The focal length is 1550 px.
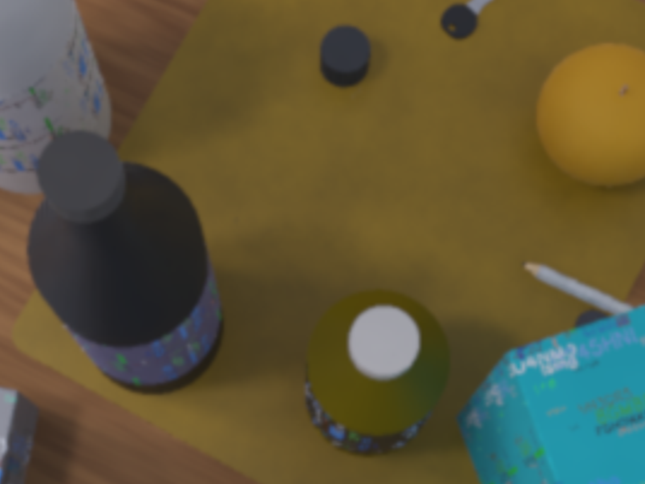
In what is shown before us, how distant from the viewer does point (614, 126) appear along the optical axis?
0.803 m

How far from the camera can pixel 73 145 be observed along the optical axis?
1.812 ft

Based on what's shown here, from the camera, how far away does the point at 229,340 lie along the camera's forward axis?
84.1 centimetres

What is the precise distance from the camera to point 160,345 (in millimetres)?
701

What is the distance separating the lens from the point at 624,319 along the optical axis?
0.633 meters

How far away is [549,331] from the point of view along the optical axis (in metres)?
0.845

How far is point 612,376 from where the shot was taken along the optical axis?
628 millimetres
